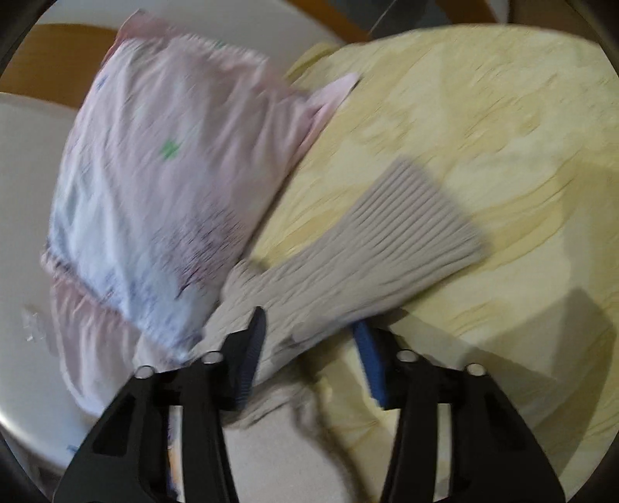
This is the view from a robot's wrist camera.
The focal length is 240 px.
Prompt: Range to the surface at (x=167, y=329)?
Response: 0.27 meters

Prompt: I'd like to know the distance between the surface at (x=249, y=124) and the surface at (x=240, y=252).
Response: 0.13 meters

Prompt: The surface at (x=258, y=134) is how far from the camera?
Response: 0.21 meters

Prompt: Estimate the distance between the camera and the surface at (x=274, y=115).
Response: 0.22 meters

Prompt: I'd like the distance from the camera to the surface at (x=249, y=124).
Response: 0.20 meters

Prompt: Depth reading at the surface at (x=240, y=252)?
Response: 0.25 meters

